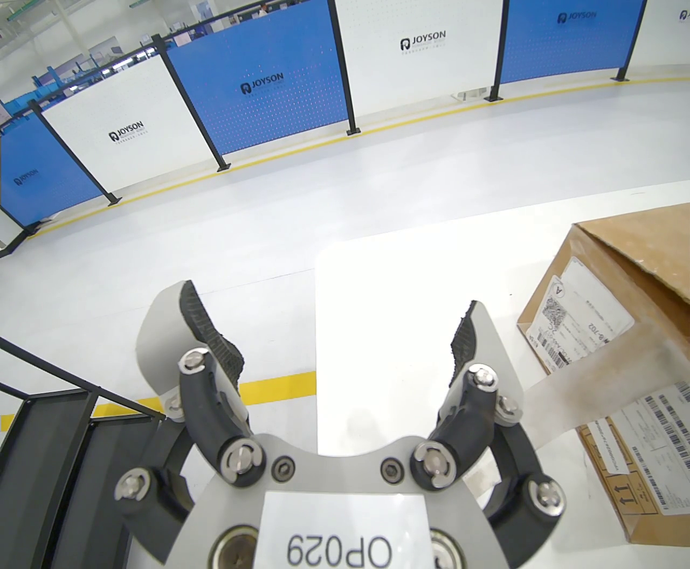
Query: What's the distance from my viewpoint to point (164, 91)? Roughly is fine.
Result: 2.18 m
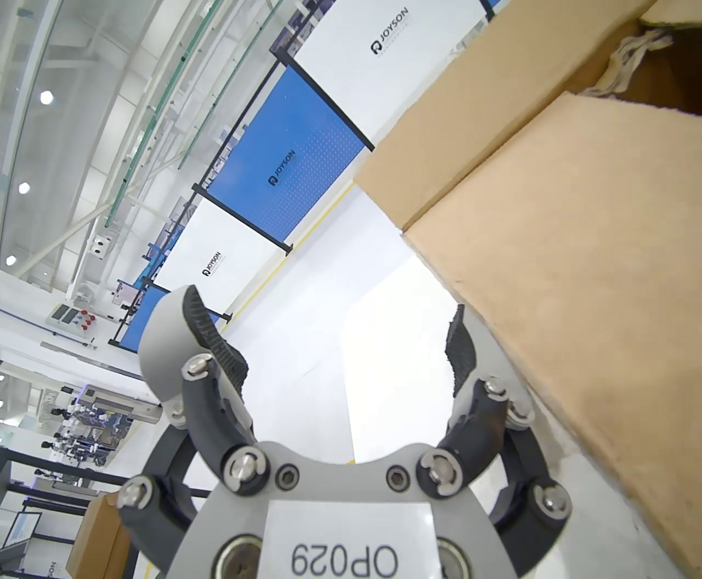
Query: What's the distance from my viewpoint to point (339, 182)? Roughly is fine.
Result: 2.86 m
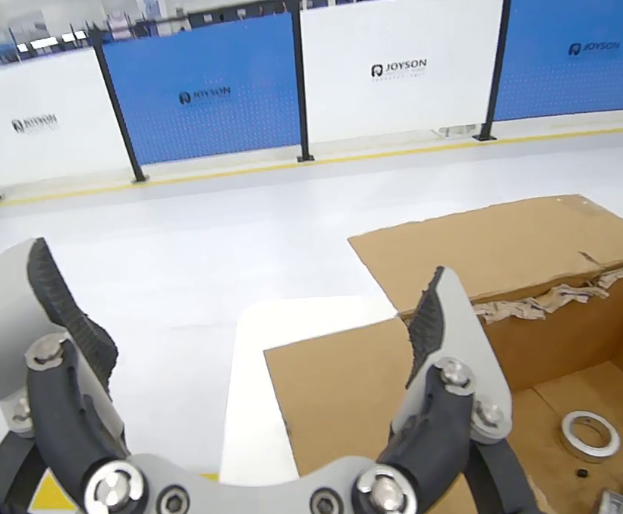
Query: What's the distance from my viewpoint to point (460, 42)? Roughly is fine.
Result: 2.68 m
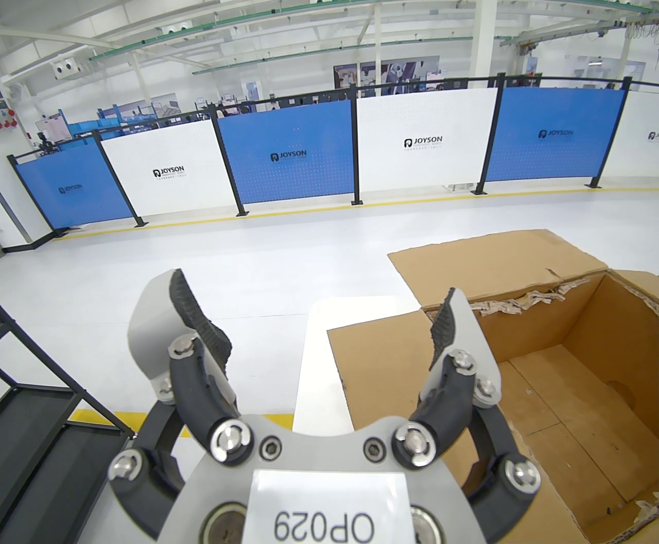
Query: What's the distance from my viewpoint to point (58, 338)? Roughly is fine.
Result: 1.57 m
